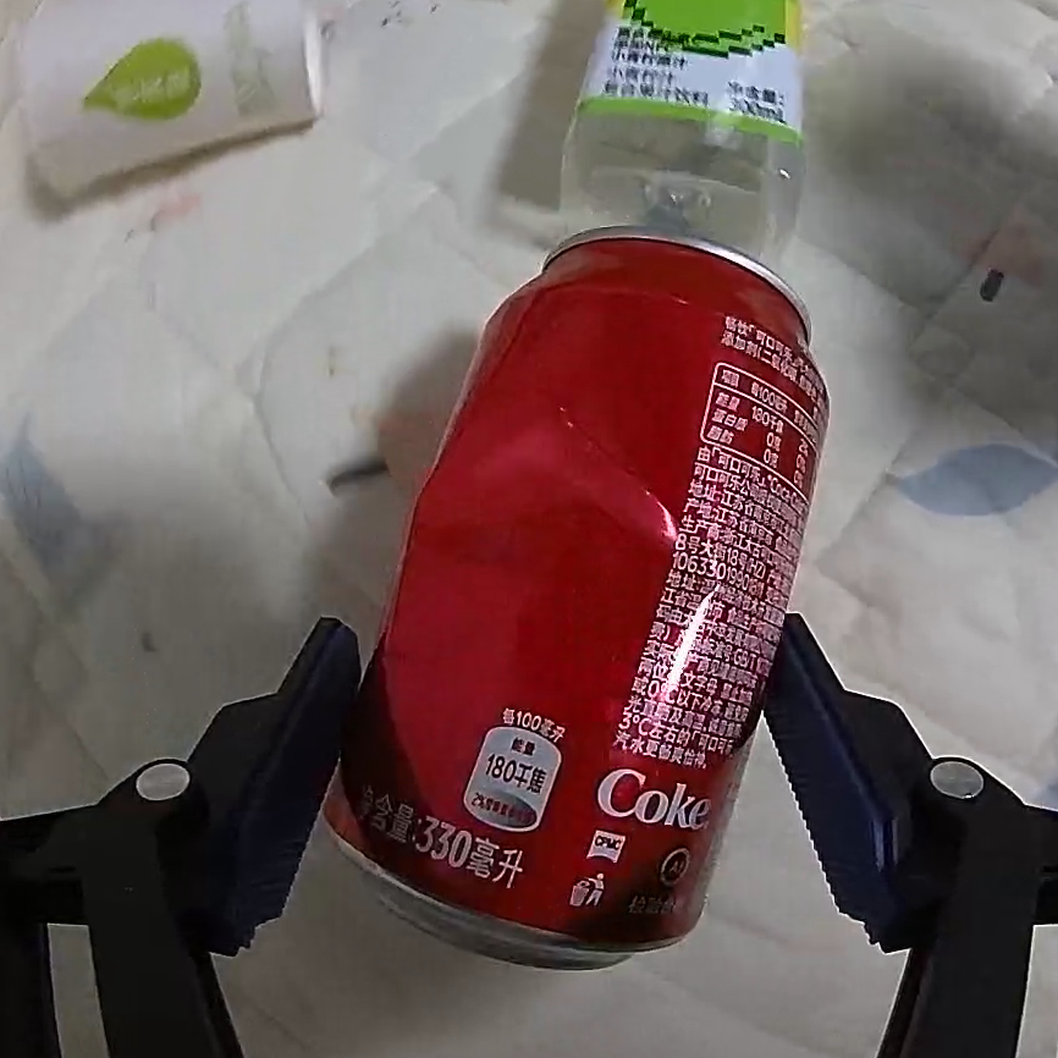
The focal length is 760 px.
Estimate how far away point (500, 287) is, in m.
0.188
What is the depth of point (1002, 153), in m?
0.208
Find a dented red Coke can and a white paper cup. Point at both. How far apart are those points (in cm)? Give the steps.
Dented red Coke can: pixel (613, 576), depth ≈ 9.6 cm
White paper cup: pixel (175, 86), depth ≈ 16.9 cm
Gap across the image ≈ 15.8 cm
Depth gap = 16.9 - 9.6 = 7.3 cm
Distance = √(gap across the image² + depth gap²) = √(15.8² + 7.3²) = 17.4 cm
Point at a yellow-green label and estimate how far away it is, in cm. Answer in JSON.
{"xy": [706, 50], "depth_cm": 16.1}
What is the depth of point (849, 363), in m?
0.180
